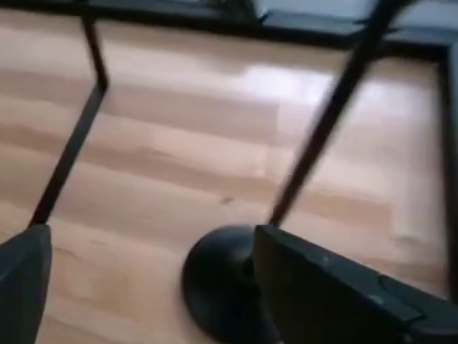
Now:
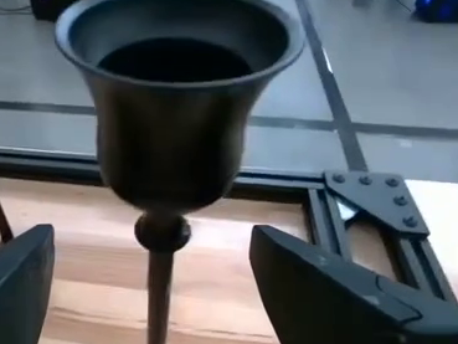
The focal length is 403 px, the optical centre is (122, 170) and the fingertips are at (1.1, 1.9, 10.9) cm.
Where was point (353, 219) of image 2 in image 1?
out of view
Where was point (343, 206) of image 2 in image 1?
out of view
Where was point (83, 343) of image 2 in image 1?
[180, 185]
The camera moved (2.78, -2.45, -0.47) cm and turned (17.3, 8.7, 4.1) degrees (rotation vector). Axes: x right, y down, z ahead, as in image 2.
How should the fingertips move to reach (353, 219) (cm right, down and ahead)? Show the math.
Match in image 1: out of view, so can't triangulate
Depth by eye ≈ 30.7 cm
Right of the camera = (x - centre x) * depth / focal length = (353 - 122) * 30.7 / 403 = 17.6 cm
Down from the camera = (y - centre y) * depth / focal length = (219 - 170) * 30.7 / 403 = 3.7 cm
Offset = (right, down, depth) - fingertips = (17.6, 3.7, 30.7) - (1.1, 1.9, 10.9) = (16.5, 1.8, 19.8) cm
Between the fingers? no
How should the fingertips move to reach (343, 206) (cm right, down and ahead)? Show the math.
Match in image 1: out of view, so can't triangulate
Depth by eye ≈ 31.1 cm
Right of the camera = (x - centre x) * depth / focal length = (343 - 122) * 31.1 / 403 = 17.1 cm
Down from the camera = (y - centre y) * depth / focal length = (206 - 170) * 31.1 / 403 = 2.8 cm
Offset = (right, down, depth) - fingertips = (17.1, 2.8, 31.1) - (1.1, 1.9, 10.9) = (16.0, 0.9, 20.2) cm
Between the fingers? no
